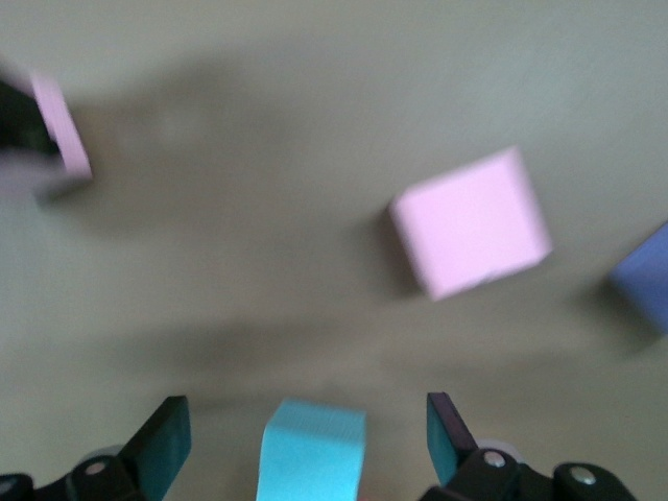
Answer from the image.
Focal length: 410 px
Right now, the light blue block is 76 mm from the gripper tips.
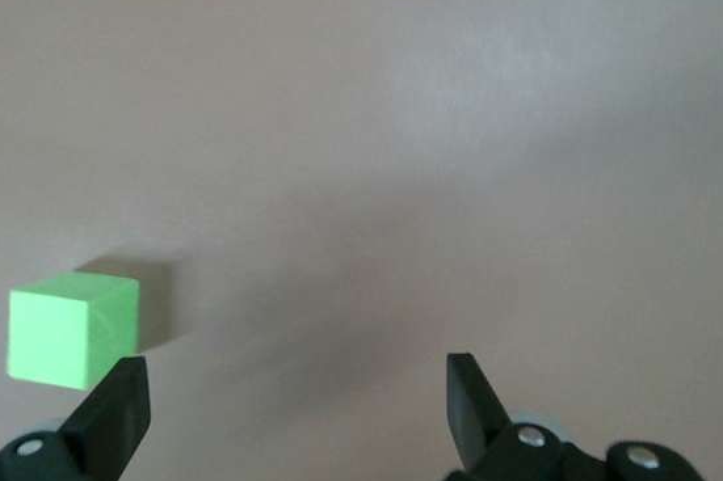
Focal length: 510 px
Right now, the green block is 241 mm from the gripper tips.
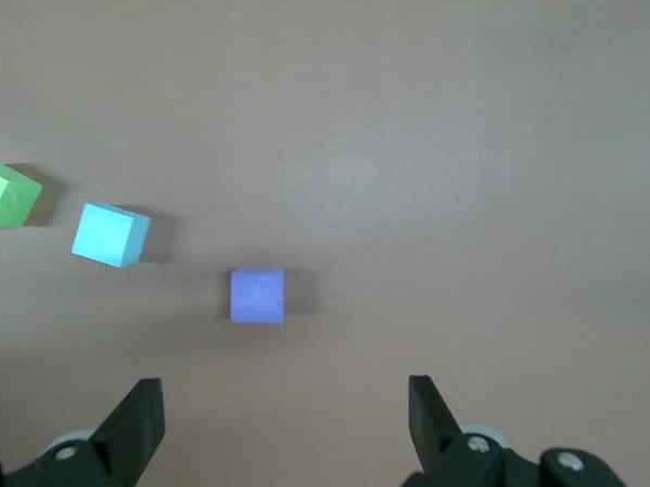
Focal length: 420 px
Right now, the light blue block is 396 mm from the gripper tips.
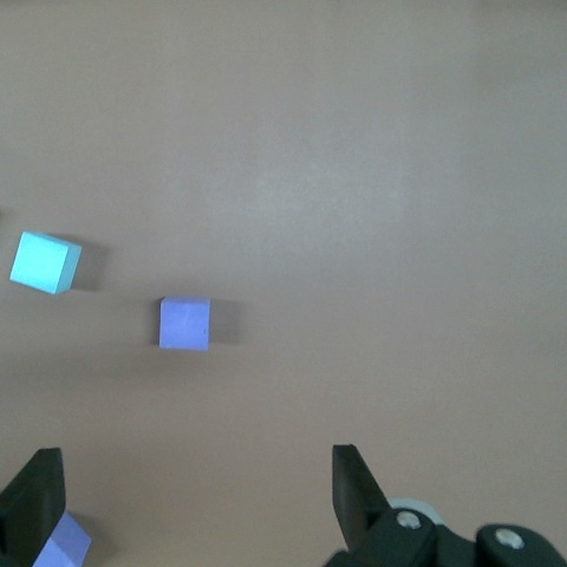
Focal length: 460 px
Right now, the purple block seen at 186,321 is 405 mm from the gripper tips.
